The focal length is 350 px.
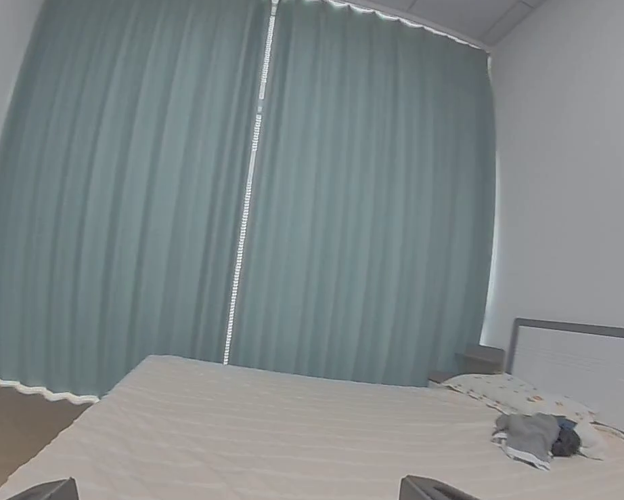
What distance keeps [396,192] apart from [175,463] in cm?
202.9

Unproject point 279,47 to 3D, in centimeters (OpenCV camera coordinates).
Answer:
(-16.7, -133.3, 219.3)

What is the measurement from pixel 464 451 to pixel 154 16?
111.54 inches

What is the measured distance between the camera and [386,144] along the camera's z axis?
227.7cm

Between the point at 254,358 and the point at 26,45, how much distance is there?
2604mm

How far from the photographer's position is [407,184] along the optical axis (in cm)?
227.9

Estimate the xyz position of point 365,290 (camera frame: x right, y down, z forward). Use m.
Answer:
(0.322, 0.236, 2.134)

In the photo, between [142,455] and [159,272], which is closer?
[142,455]

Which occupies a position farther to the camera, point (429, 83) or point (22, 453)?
point (429, 83)

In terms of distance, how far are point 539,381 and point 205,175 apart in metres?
2.17

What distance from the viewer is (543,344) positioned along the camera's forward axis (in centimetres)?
174.2

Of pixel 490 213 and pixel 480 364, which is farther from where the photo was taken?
pixel 490 213

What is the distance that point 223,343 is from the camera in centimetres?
189.7

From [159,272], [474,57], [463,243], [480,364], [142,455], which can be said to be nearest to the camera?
[142,455]

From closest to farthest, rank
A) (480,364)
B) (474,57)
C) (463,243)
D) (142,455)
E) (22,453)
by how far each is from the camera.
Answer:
(142,455) → (22,453) → (480,364) → (463,243) → (474,57)

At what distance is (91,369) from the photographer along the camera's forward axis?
5.561 feet

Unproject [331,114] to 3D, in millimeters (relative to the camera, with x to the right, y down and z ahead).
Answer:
(137, -848, 2213)

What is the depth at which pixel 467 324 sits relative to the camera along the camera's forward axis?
7.552 feet

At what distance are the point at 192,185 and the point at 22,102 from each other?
1319mm

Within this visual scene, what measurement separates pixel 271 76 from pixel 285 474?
2.19 meters

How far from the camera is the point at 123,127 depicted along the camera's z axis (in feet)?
6.22

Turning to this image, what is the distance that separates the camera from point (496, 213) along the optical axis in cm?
242.5

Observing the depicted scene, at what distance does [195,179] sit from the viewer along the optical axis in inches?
77.31
